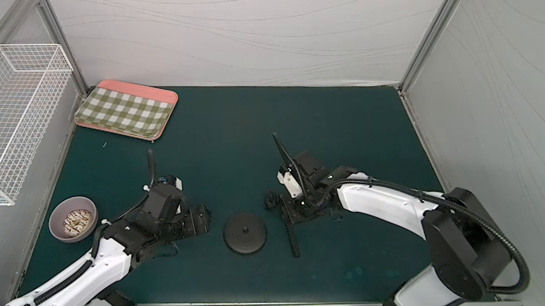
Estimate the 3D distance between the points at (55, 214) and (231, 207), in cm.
45.7
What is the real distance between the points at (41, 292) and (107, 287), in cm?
10.8
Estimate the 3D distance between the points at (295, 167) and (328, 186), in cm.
11.0
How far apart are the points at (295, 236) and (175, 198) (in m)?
0.386
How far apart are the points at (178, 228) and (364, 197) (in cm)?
38.5
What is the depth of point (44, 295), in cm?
45.6
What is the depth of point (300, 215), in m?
0.804
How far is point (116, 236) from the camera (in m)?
0.598
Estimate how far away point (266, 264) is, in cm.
85.5
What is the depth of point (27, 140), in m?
0.648
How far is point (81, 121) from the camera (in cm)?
112.9
